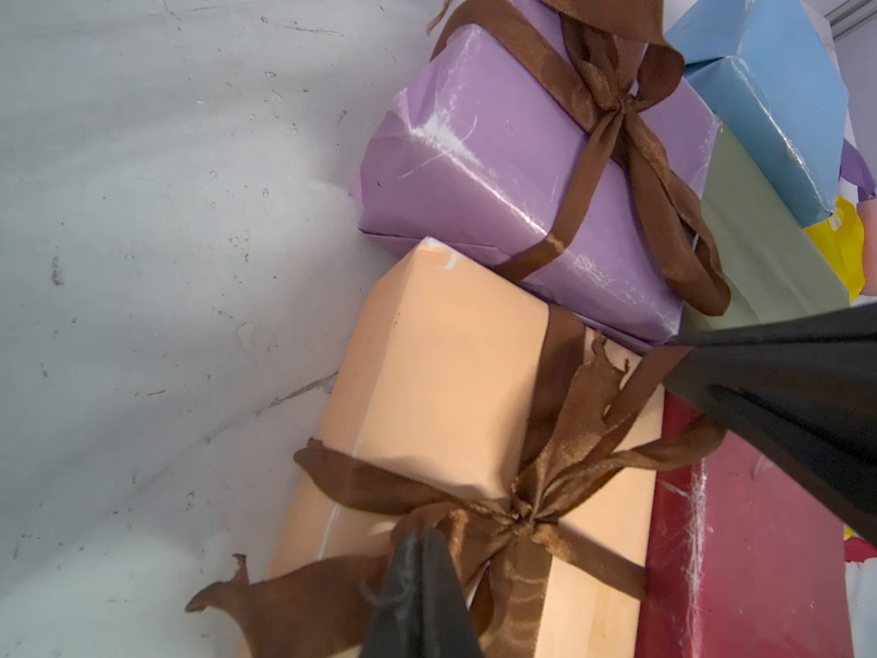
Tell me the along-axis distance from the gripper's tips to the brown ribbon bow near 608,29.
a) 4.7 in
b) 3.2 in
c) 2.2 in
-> a) 4.7 in
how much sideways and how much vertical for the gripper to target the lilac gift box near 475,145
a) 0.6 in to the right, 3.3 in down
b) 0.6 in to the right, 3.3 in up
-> b) 0.6 in to the right, 3.3 in up
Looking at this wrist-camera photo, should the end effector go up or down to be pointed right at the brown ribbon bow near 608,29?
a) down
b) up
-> b) up
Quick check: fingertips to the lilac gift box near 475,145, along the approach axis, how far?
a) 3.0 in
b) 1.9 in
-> a) 3.0 in
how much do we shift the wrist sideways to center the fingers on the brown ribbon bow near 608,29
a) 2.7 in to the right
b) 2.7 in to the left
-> a) 2.7 in to the right
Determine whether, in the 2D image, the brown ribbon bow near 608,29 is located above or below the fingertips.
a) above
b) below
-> a) above
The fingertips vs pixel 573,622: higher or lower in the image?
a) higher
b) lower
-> a) higher
